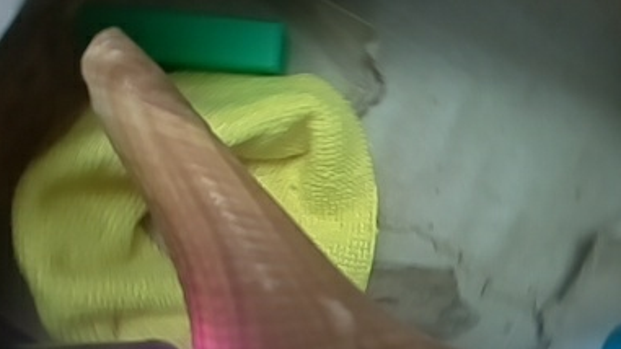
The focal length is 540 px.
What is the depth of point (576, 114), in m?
0.201
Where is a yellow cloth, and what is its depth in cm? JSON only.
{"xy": [92, 229], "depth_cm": 15.1}
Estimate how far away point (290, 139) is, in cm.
15.9
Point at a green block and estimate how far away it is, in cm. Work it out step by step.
Pixel: (189, 41)
Edge pixels: (79, 31), (288, 52)
Size in pixels = √((288 − 79)² + (52 − 31)²) = 210 px
Actual size ≈ 6.5 cm
Depth = focal length × actual size / size in pixels = 540 × 6.5 / 210 = 16.7 cm
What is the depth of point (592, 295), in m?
0.203
